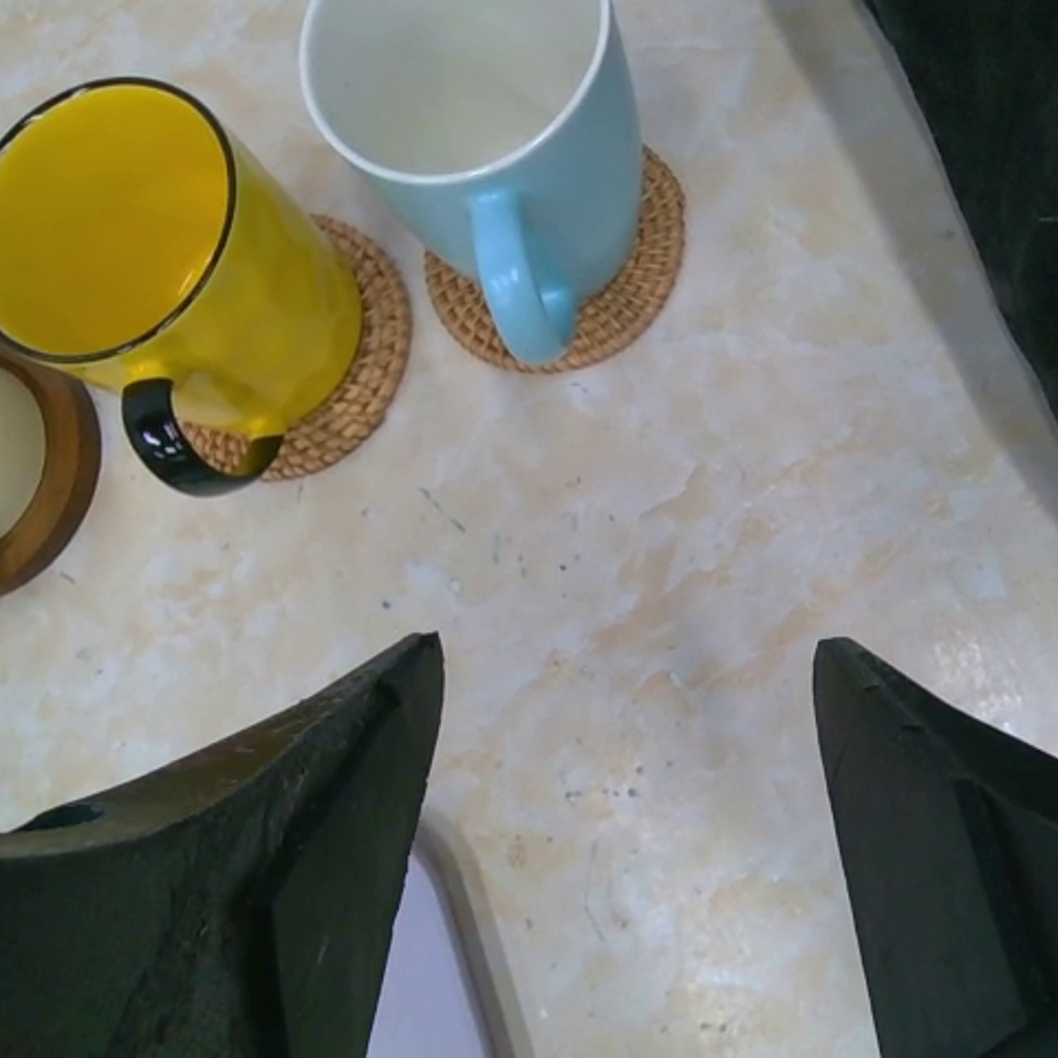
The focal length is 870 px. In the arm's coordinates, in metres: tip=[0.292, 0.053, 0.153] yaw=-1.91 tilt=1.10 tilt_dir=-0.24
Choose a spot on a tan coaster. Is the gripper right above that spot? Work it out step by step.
Tan coaster: pixel (613, 318)
Going straight down, the gripper lands at: (711, 691)
Offset right in the image ≈ -0.032 m
Offset up in the image ≈ 0.130 m
Image right, in the arm's axes = (cos(yaw), sin(yaw)) = (cos(-1.91), sin(-1.91)) = (-0.333, -0.943)
Image up, in the arm's axes = (-sin(yaw), cos(yaw)) = (0.943, -0.333)
Move = offset right · image right + offset up · image up = -0.032 · (-0.333, -0.943) + 0.130 · (0.943, -0.333) = (0.133, -0.013) m
New position = tip + move = (0.292, 0.053) + (0.133, -0.013) = (0.425, 0.040) m
Distance to move = √(0.133² + (-0.013)²) = 0.134 m
Lined up (within 0.02 m)? 0.134 ≥ 0.02, so no
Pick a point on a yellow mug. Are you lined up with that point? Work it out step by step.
Yellow mug: pixel (133, 252)
Going straight down, the gripper lands at: (711, 691)
Offset right in the image ≈ -0.193 m
Offset up in the image ≈ 0.147 m
Image right, in the arm's axes = (cos(yaw), sin(yaw)) = (cos(-1.91), sin(-1.91)) = (-0.333, -0.943)
Image up, in the arm's axes = (-sin(yaw), cos(yaw)) = (0.943, -0.333)
Move = offset right · image right + offset up · image up = -0.193 · (-0.333, -0.943) + 0.147 · (0.943, -0.333) = (0.203, 0.133) m
New position = tip + move = (0.292, 0.053) + (0.203, 0.133) = (0.495, 0.186) m
Distance to move = √(0.203² + 0.133²) = 0.243 m
Lined up (within 0.02 m)? 0.243 ≥ 0.02, so no
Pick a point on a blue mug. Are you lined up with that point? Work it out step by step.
Blue mug: pixel (481, 111)
Going straight down, the gripper lands at: (711, 691)
Offset right in the image ≈ -0.068 m
Offset up in the image ≈ 0.186 m
Image right, in the arm's axes = (cos(yaw), sin(yaw)) = (cos(-1.91), sin(-1.91)) = (-0.333, -0.943)
Image up, in the arm's axes = (-sin(yaw), cos(yaw)) = (0.943, -0.333)
Move = offset right · image right + offset up · image up = -0.068 · (-0.333, -0.943) + 0.186 · (0.943, -0.333) = (0.198, 0.002) m
New position = tip + move = (0.292, 0.053) + (0.198, 0.002) = (0.490, 0.055) m
Distance to move = √(0.198² + 0.002²) = 0.198 m
Lined up (within 0.02 m)? 0.198 ≥ 0.02, so no
